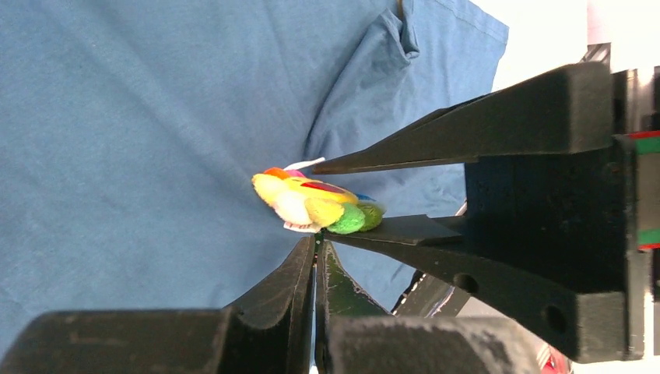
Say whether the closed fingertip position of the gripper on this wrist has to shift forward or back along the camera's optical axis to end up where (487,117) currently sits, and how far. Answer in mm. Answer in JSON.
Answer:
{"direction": "back", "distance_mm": 39}

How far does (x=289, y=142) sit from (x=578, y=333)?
0.649 feet

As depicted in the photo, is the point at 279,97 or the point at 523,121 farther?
the point at 279,97

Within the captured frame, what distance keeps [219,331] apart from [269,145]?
21.1cm

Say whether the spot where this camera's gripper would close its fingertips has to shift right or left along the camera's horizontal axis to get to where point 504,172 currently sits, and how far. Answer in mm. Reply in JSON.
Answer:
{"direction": "right", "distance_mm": 76}

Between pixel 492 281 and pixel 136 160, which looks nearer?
pixel 492 281

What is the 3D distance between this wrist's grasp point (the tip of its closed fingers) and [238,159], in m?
0.11

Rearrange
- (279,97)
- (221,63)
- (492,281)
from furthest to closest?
(279,97)
(221,63)
(492,281)

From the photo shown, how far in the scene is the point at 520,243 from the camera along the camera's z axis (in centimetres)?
12.9

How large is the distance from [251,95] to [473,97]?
10.03 inches

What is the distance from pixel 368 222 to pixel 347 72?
0.465 ft

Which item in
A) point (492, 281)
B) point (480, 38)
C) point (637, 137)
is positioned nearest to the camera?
point (637, 137)

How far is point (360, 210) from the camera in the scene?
0.509ft

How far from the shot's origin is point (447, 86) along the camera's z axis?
336 mm

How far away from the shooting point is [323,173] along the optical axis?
0.553ft

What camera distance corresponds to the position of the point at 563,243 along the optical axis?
0.11 metres

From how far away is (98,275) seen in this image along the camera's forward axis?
7.61 inches

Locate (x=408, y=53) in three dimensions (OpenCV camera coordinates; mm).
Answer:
(66, -119, 294)

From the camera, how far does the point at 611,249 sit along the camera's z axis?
92 mm

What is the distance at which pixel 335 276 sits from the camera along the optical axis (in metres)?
0.10

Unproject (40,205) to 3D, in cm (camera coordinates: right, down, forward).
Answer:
(-15.0, 0.9, 17.0)

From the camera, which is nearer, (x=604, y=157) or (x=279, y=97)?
(x=604, y=157)

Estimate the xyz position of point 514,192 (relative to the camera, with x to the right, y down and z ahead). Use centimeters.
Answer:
(7.0, 0.2, 13.0)

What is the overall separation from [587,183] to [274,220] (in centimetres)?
19.9

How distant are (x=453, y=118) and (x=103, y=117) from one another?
0.17 metres

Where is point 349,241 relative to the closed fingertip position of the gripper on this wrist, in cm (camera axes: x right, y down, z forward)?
(1.5, 0.1, 1.4)

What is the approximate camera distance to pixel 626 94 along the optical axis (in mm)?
79
